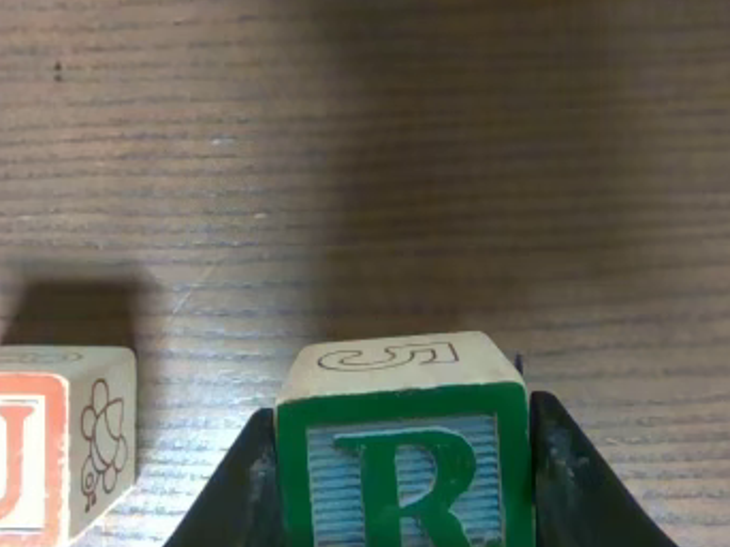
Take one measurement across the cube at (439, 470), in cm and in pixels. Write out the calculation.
Actual size ~ 2.9 cm
Edge pixels: (281, 479), (530, 465)
Apparent size = sqrt((530 - 281)**2 + (479 - 465)**2) = 249 px
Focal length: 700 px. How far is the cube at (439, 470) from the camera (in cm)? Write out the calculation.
Depth = focal length * actual size / apparent size = 700 * 2.9 / 249 = 8.2 cm
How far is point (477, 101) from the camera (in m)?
0.144
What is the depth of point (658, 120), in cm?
14.4
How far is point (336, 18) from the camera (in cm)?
14.6
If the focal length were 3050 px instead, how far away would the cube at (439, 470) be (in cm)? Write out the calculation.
Depth = focal length * actual size / apparent size = 3050 * 2.9 / 249 = 35.5 cm
